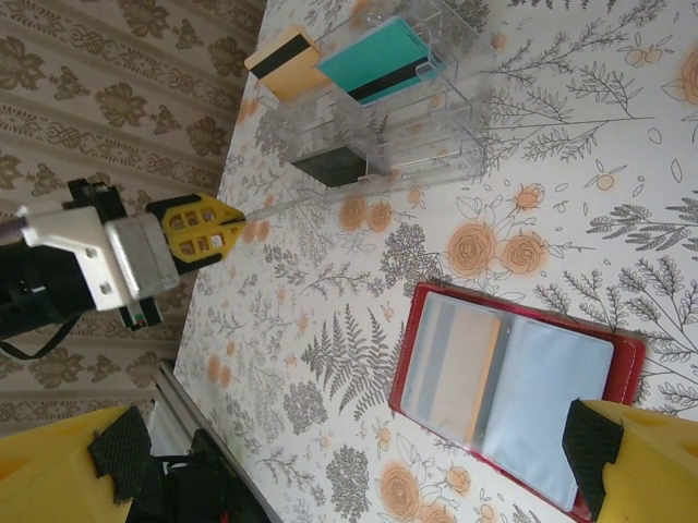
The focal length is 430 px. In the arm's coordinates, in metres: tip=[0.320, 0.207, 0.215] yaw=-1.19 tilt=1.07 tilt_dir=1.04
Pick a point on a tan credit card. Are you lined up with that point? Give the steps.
Tan credit card: pixel (285, 64)
Going straight down, the gripper lands at: (640, 407)
Gap right in the picture ≈ -0.186 m
Gap up in the picture ≈ 0.290 m
Picture right, in the arm's axes = (cos(yaw), sin(yaw)) = (cos(-1.19), sin(-1.19)) = (0.372, -0.928)
Picture up, in the arm's axes = (-sin(yaw), cos(yaw)) = (0.928, 0.372)
Move = gap right × picture right + gap up × picture up = -0.186 × (0.372, -0.928) + 0.290 × (0.928, 0.372) = (0.200, 0.280) m
New position = tip + move = (0.320, 0.207) + (0.200, 0.280) = (0.520, 0.487) m
Length of the move = √(0.200² + 0.280²) = 0.344 m
Lined up (within 0.02 m)? 0.344 ≥ 0.02, so no
